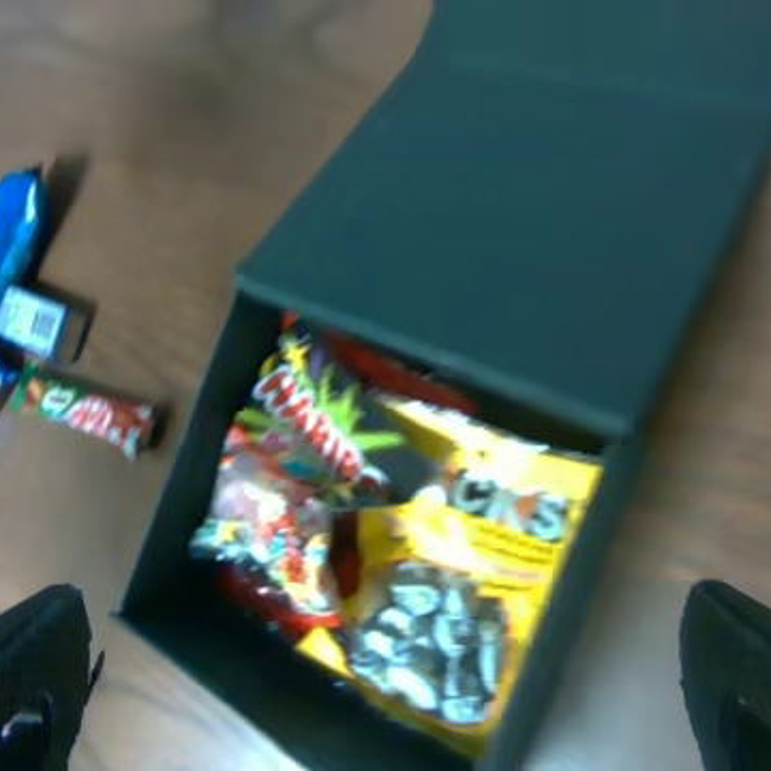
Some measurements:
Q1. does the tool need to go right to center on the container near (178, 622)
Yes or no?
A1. no

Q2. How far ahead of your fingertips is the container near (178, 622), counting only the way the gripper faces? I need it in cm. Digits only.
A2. 20.8

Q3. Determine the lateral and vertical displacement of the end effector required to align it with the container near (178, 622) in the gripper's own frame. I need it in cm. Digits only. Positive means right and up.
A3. (-10.5, -19.6)

